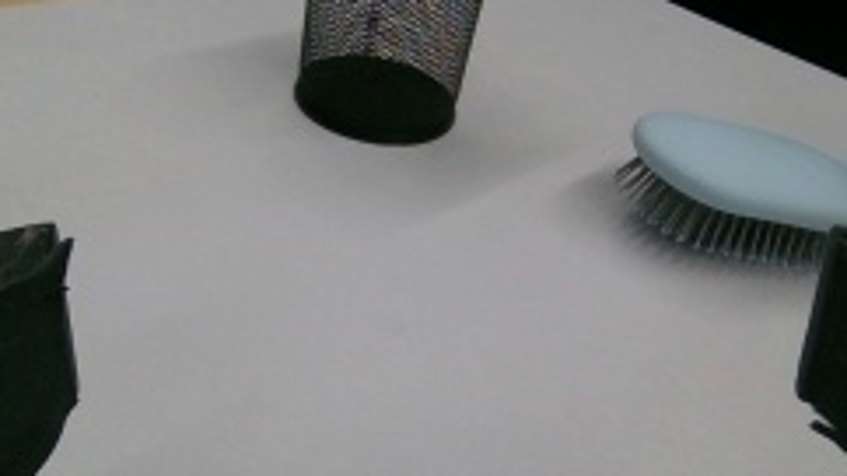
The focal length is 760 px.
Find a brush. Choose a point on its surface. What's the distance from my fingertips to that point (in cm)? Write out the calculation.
Where the fingertips would meet: at (456, 266), depth ≈ 11.2 cm
Brush: at (736, 190), depth ≈ 30.2 cm
Forward = object depth - fingertip depth = 30.2 - 11.2 = 19.0 cm
Right of the fingertips ≈ 12.9 cm
Down from the fingertips ≈ -2.7 cm
Total distance = √(forward² + right² + down²) = √(19.0² + 12.9² + (-2.7)²) = 23.1 cm
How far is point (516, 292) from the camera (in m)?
0.294
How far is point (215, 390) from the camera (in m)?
0.231
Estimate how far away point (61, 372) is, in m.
0.083
